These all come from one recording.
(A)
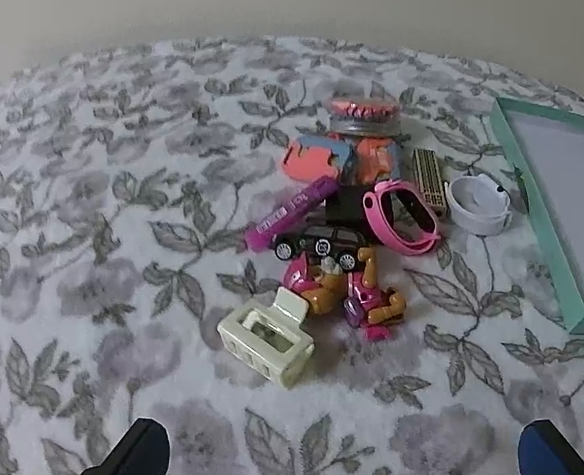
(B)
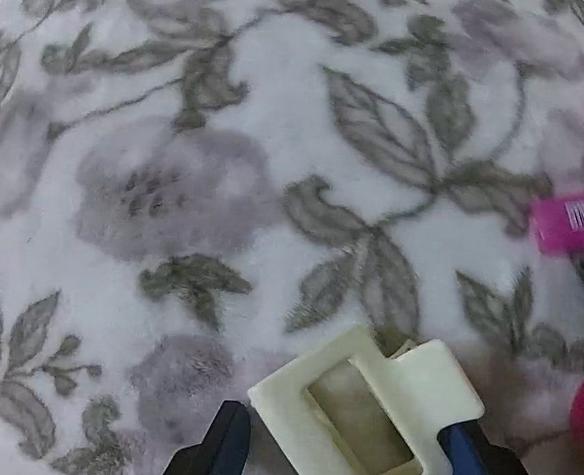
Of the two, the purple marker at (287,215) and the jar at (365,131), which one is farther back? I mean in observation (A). the jar
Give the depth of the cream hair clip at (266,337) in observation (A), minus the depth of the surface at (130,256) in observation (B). 11.9 cm
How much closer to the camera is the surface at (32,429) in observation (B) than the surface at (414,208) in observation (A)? 19.1 cm
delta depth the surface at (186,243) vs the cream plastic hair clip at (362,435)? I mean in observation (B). about 3.9 cm
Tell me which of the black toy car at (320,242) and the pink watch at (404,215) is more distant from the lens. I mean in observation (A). the pink watch
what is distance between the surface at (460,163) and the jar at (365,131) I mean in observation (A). about 10.1 cm
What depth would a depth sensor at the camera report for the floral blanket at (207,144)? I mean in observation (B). about 14.0 cm
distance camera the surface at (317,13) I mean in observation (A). about 57.1 cm
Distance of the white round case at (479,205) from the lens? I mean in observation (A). about 34.0 cm
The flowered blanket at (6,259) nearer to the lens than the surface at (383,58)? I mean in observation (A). yes
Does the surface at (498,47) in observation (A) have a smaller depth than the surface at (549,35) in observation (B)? no
